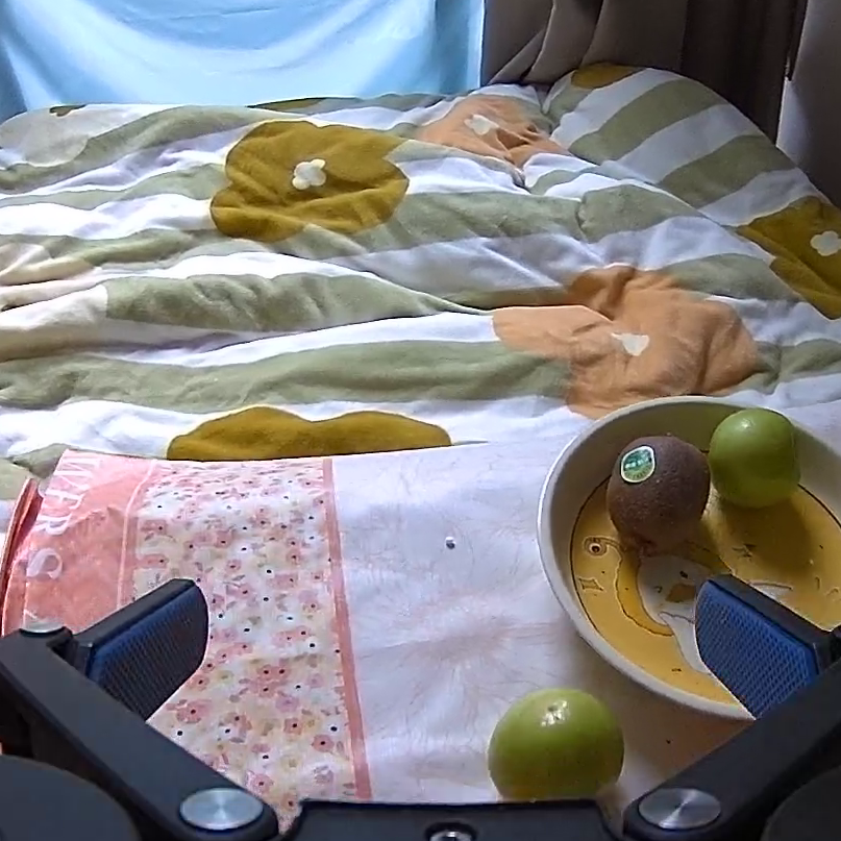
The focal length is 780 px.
Going by the picture, should the kiwi be shifted left or right to make it less off-centre?
1: left
2: right
1: left
Does dragging the smaller green fruit at pixel 558,742 leftward take it away from the middle of the image?
1: yes
2: no
2: no
